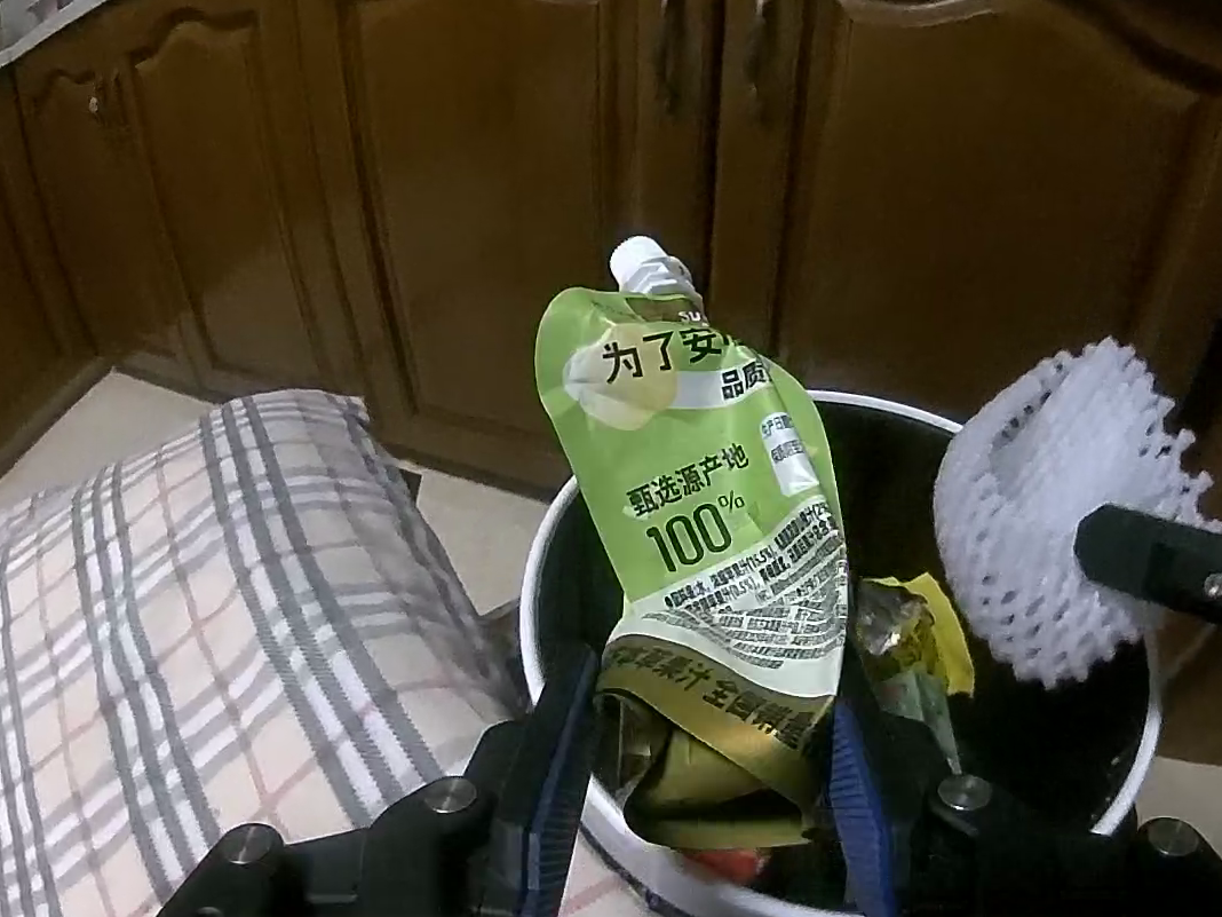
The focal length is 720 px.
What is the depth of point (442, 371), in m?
0.77
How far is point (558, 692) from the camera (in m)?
0.10
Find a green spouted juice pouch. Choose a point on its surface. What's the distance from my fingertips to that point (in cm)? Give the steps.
Where the fingertips would meet: at (708, 676), depth ≈ 13.1 cm
Green spouted juice pouch: at (695, 444), depth ≈ 11.7 cm
Forward = object depth − fingertip depth = 11.7 − 13.1 = -1.4 cm
Right of the fingertips ≈ -0.2 cm
Down from the fingertips ≈ -4.2 cm
Distance = √(forward² + right² + down²) = √((-1.4)² + (-0.2)² + (-4.2)²) = 4.4 cm
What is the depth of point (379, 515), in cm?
24.8
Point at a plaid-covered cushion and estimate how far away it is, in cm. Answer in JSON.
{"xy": [155, 724], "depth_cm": 16.0}
